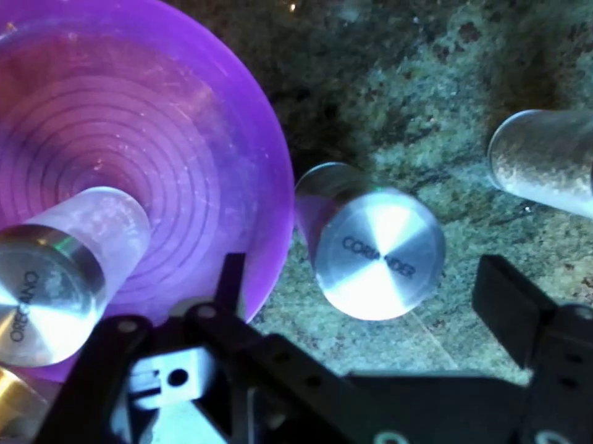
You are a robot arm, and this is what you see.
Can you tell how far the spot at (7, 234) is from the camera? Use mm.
132 millimeters.

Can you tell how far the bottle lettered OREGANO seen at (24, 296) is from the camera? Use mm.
133 millimeters.

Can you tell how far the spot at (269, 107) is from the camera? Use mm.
203 millimeters.

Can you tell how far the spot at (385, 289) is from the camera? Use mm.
150 millimeters.

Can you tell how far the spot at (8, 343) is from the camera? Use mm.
135 millimeters.

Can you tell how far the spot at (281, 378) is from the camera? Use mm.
84 millimeters.

